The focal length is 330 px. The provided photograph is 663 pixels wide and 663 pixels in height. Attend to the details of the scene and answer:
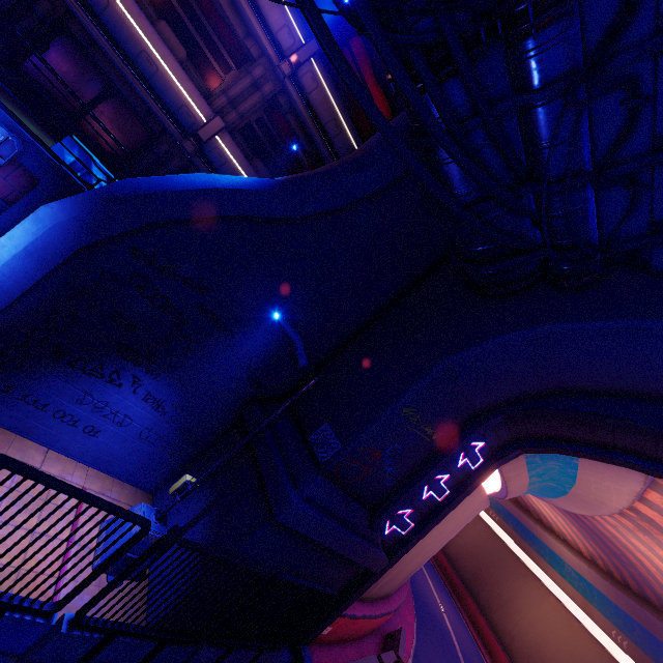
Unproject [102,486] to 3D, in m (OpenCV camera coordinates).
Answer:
(-5.67, 3.83, 8.19)

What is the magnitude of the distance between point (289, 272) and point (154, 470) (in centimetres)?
655

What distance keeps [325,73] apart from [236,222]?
31.9 feet

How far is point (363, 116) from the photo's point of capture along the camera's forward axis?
50.5ft

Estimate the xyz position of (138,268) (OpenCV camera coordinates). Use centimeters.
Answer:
(-408, -132, 700)

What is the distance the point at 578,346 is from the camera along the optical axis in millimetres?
6953

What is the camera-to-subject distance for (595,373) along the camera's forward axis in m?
7.36

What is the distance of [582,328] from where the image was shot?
21.5 feet

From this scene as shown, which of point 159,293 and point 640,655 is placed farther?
point 640,655

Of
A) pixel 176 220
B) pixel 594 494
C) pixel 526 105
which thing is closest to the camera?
pixel 526 105

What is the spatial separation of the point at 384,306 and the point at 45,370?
8427 mm

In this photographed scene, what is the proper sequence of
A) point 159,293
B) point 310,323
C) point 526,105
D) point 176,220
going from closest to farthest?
point 526,105, point 176,220, point 159,293, point 310,323

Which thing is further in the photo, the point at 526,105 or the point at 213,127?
the point at 213,127

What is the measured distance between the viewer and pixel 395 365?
27.4ft

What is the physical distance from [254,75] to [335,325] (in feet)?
34.6

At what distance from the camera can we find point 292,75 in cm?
1291

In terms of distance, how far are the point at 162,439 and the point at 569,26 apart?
442 inches

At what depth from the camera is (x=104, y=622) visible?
5031 millimetres

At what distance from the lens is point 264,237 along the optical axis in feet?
25.6

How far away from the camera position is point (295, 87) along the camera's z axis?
514 inches

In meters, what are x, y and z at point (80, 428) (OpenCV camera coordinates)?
(-5.93, 2.29, 7.83)

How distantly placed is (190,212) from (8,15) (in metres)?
10.2

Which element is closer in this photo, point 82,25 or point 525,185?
point 525,185
